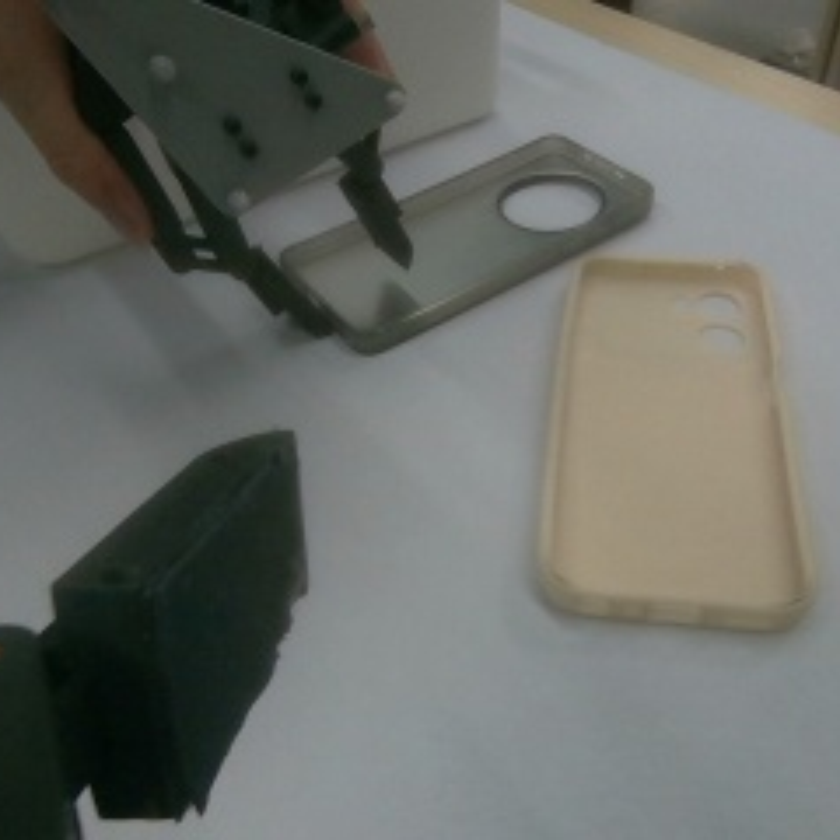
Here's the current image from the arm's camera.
For a two-finger grasp, how wide is the beige case (inches)?
Answer: 3 in
